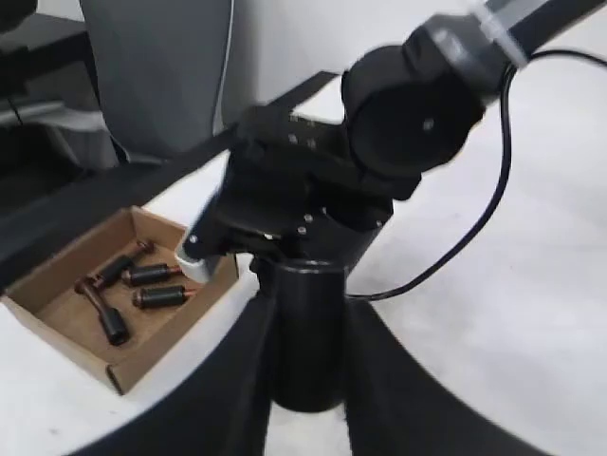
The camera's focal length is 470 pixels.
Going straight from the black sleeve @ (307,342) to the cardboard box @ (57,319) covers 0.426m.
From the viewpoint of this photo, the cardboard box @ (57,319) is 0.453m away.
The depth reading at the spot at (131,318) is 0.448m.
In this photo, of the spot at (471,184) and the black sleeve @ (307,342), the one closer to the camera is the black sleeve @ (307,342).
